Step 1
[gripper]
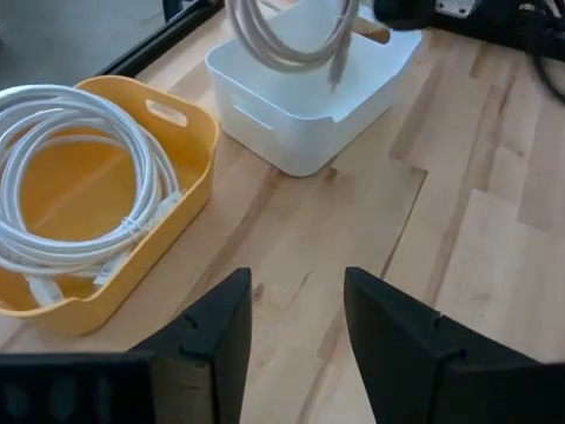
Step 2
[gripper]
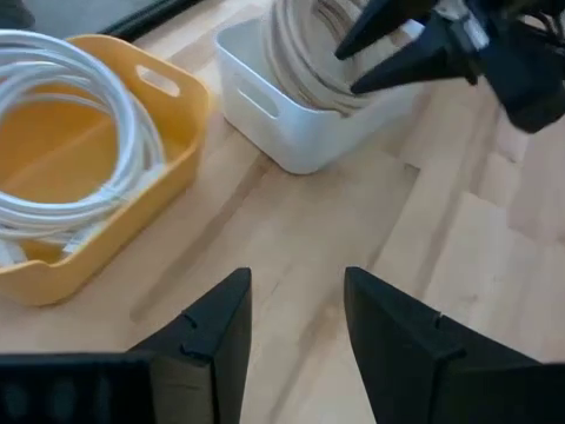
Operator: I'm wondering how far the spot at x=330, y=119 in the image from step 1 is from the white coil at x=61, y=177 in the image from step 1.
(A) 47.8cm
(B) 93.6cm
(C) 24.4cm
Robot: C
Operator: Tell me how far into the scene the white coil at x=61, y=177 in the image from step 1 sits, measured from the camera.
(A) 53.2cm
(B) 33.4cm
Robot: B
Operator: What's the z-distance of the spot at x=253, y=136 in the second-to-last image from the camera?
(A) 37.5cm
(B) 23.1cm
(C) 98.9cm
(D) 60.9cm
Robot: A
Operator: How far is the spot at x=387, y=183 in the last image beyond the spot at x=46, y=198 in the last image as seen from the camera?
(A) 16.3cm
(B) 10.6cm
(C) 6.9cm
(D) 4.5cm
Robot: C
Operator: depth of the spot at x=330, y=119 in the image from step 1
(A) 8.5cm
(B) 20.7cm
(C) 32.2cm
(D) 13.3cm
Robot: C
